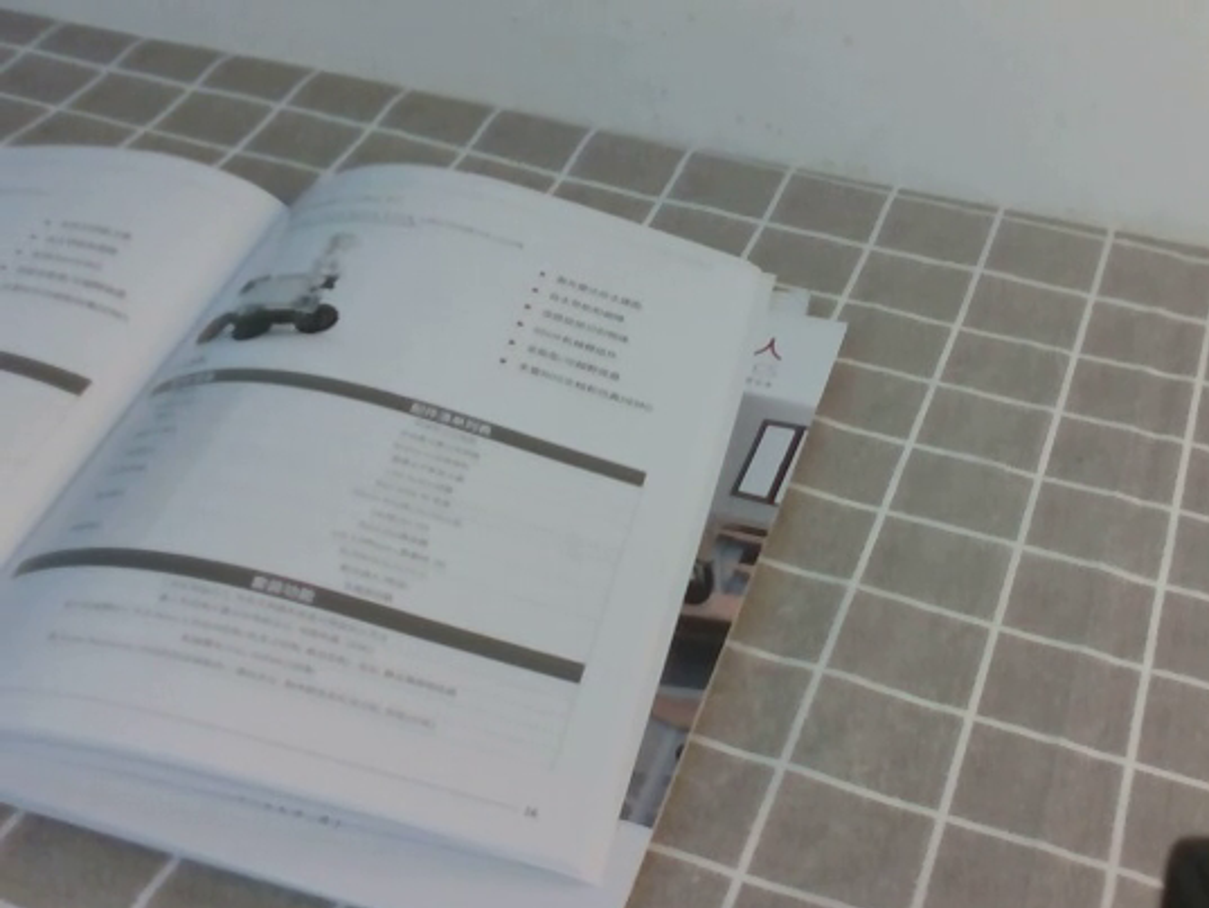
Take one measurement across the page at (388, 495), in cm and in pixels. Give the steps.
Real span ≈ 20.0 cm
Edge pixels: (126, 420), (682, 579)
Span in pixels = sqrt((682 - 126)^2 + (579 - 420)^2) = 578 px
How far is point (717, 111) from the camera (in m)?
0.62
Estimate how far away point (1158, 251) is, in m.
0.59
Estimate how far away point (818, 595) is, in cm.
44.6
